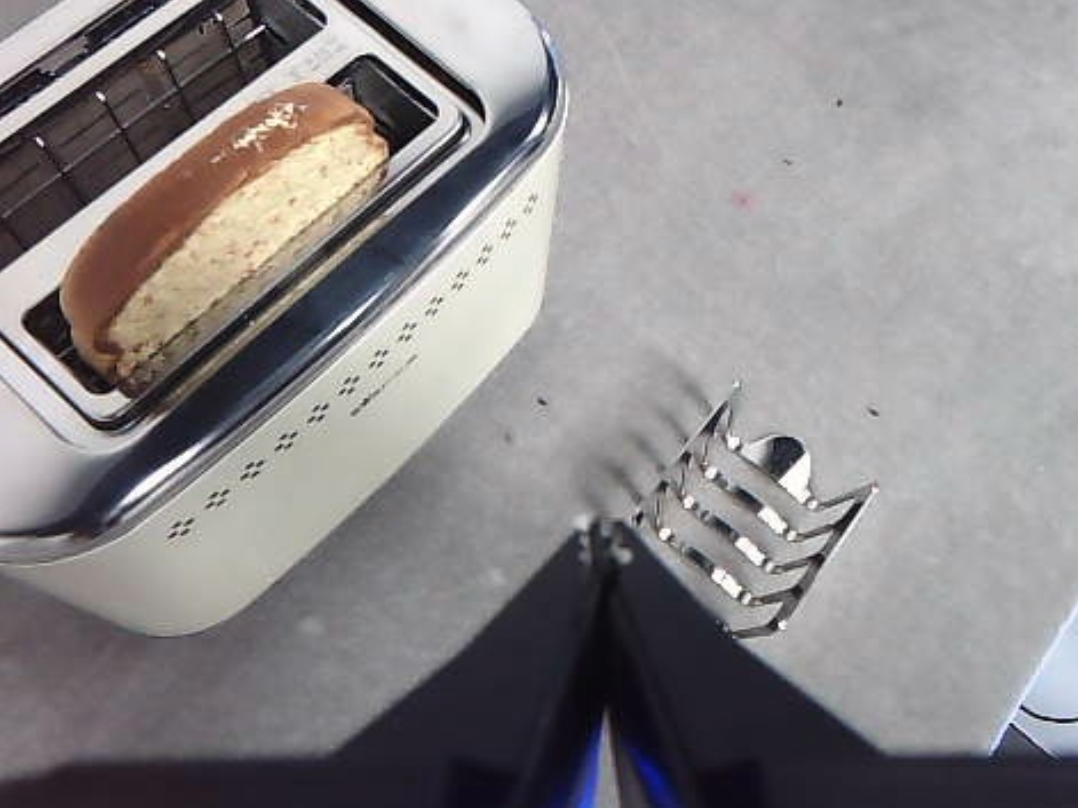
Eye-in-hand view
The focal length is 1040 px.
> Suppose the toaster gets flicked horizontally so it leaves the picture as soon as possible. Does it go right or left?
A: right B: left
B
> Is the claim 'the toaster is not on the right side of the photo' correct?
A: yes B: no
A
